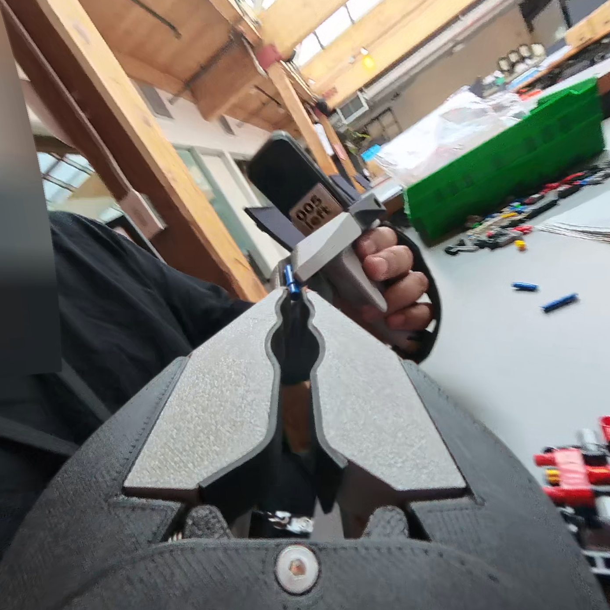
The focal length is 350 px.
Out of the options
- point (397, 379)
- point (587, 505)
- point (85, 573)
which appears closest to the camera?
point (85, 573)

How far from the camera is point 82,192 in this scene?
3.765 m

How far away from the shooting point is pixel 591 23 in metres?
2.636

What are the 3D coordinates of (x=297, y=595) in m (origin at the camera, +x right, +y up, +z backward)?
(-0.001, -0.040, -0.046)

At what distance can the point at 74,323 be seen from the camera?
285 mm

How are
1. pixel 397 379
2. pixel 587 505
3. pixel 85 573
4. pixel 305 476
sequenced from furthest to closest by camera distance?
pixel 305 476, pixel 587 505, pixel 397 379, pixel 85 573

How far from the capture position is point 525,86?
13.333ft

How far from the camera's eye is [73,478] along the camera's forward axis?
62 mm

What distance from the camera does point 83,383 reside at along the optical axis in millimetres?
259

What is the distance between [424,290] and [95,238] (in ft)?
1.090

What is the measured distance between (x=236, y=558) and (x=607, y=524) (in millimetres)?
131

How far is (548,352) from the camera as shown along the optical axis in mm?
234

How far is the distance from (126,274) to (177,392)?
0.323 meters

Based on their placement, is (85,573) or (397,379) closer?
(85,573)

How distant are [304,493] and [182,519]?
0.925ft

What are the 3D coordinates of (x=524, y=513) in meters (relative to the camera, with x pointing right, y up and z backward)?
(0.037, -0.036, -0.060)

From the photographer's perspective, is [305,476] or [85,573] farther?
[305,476]

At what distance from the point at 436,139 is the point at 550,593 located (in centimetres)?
77.1

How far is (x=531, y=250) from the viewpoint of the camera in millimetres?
386

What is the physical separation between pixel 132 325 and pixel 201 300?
0.108m

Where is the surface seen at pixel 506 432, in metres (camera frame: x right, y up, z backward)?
(0.110, -0.071, -0.194)

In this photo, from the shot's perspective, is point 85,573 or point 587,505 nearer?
point 85,573

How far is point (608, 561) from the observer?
0.387 feet
